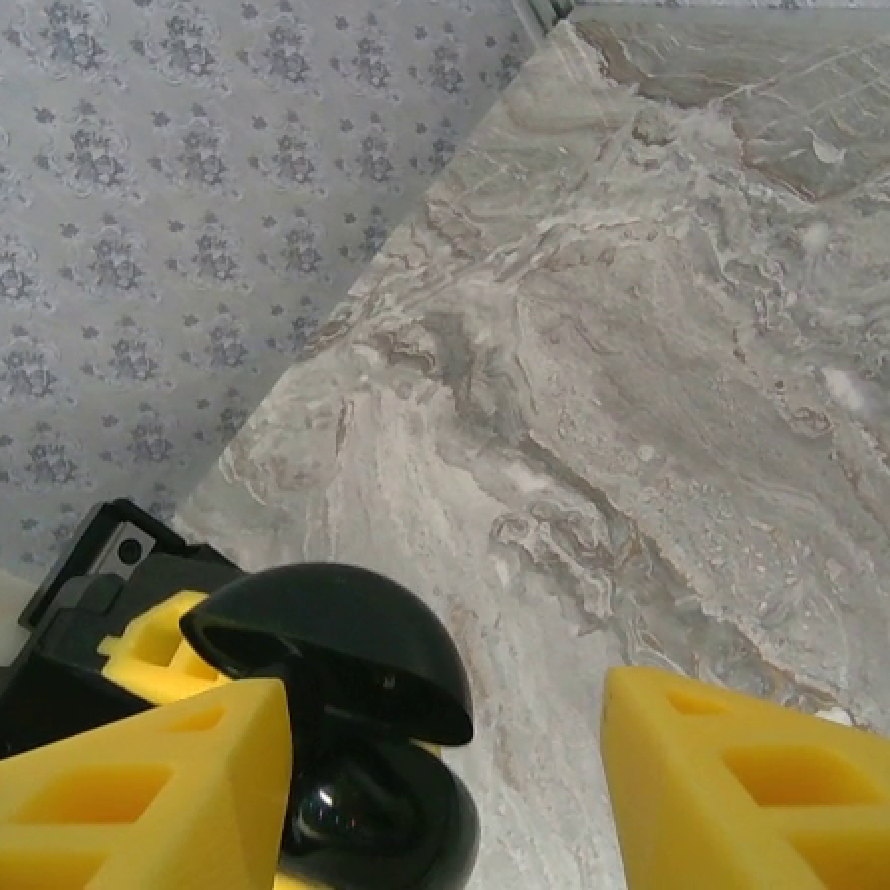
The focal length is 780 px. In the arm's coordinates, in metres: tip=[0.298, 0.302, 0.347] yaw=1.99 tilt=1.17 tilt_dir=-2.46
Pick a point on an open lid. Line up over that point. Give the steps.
Open lid: pixel (324, 654)
Spot straight below the gripper: (478, 723)
Gap right in the image ≈ -0.017 m
Gap up in the image ≈ 0.010 m
Image right, in the arm's axes = (cos(yaw), sin(yaw)) = (cos(1.99), sin(1.99)) = (-0.407, 0.913)
Image up, in the arm's axes = (-sin(yaw), cos(yaw)) = (-0.913, -0.407)
Move = gap right × image right + gap up × image up = -0.017 × (-0.407, 0.913) + 0.010 × (-0.913, -0.407) = (-0.002, -0.020) m
New position = tip + move = (0.298, 0.302) + (-0.002, -0.020) = (0.296, 0.282) m
Distance to move = √((-0.002)² + (-0.020)²) = 0.02010 m
Lined up before moving (within 0.02 m)? 0.02010 ≥ 0.02, so no
